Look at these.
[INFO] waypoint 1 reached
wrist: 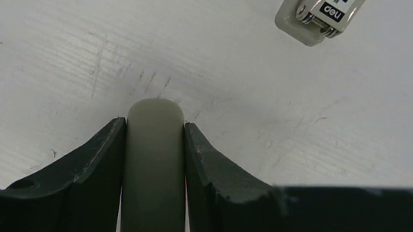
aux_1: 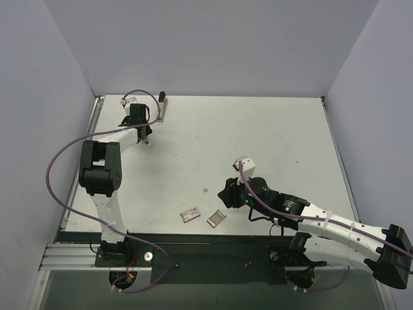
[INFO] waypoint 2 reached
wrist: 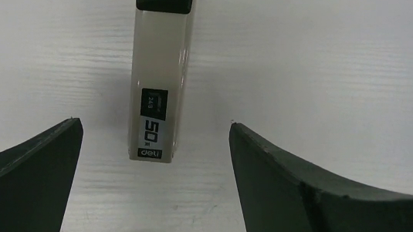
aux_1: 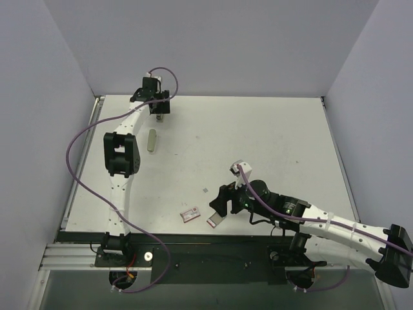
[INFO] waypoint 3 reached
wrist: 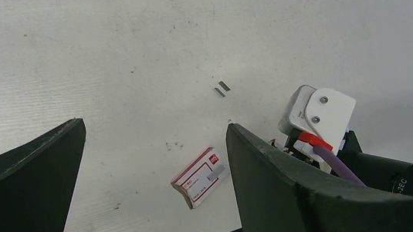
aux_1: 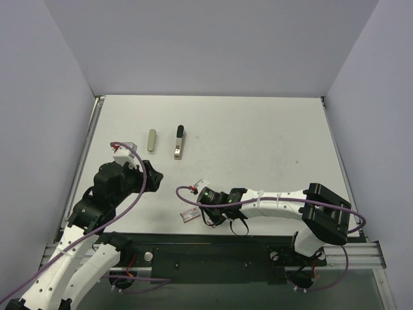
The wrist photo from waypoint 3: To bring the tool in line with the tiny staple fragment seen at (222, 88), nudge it right.
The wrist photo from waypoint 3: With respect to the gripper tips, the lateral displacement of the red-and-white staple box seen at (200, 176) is 5cm right.
